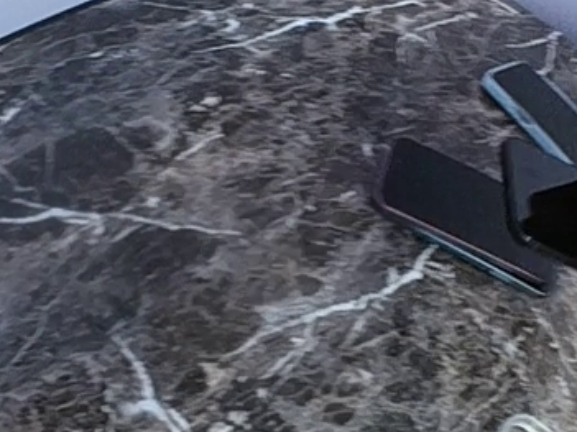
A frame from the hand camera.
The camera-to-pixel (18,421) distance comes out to 269 mm.
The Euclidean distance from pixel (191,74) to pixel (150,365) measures 248 mm.
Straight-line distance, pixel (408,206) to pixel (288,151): 98 mm.
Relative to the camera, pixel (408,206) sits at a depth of 385 mm.
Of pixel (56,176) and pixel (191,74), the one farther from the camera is pixel (191,74).
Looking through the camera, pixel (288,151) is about 419 mm away.
